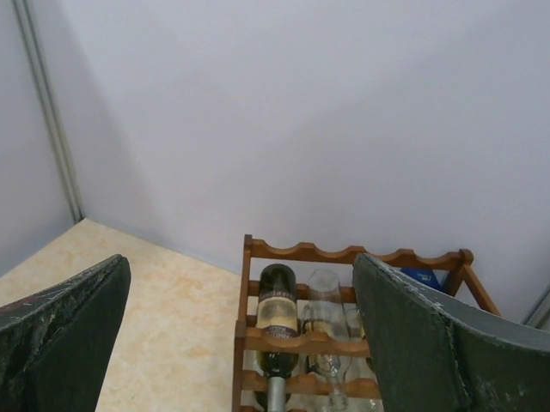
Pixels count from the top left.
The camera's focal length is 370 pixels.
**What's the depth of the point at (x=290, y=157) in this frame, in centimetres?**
77.5 cm

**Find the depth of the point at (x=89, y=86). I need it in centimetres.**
86.7 cm

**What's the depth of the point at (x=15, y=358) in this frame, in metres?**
0.071 m

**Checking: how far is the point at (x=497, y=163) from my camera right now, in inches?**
25.3 in

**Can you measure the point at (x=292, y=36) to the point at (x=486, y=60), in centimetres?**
30.8 cm

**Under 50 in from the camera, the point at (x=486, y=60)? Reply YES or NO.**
YES

